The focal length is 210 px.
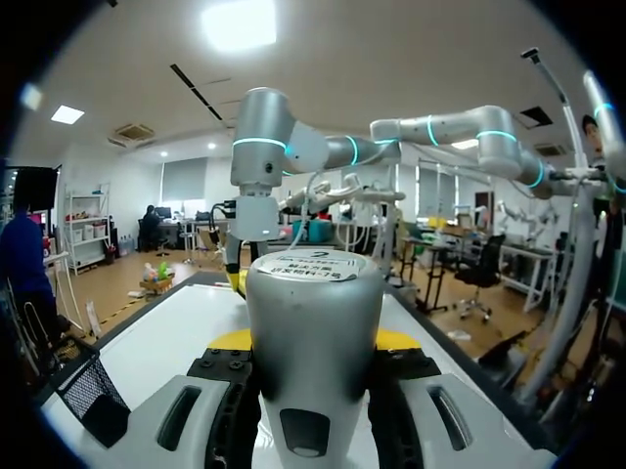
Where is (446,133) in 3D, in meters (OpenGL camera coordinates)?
(0.367, 0.311, -0.449)

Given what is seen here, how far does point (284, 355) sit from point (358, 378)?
33mm

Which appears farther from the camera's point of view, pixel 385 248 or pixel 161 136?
pixel 161 136

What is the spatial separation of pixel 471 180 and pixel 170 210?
7811 millimetres

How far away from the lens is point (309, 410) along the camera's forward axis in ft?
0.209

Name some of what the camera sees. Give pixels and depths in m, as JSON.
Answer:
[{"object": "probe", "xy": [313, 327], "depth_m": 0.061}]

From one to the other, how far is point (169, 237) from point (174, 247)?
281mm

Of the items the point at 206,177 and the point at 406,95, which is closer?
the point at 406,95

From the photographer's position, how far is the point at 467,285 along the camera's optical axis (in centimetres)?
263.5

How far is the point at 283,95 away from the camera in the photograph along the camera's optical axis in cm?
31.1

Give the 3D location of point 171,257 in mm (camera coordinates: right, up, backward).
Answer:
(-3163, -337, -3664)

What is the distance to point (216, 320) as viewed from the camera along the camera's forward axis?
1.192 feet

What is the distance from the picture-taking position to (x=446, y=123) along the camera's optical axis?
0.433 metres

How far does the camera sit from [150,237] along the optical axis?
3975 mm

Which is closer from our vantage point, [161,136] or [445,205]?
[161,136]

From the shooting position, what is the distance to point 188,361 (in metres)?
0.231

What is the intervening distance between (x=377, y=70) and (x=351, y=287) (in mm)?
2648

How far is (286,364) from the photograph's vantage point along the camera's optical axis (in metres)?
0.064
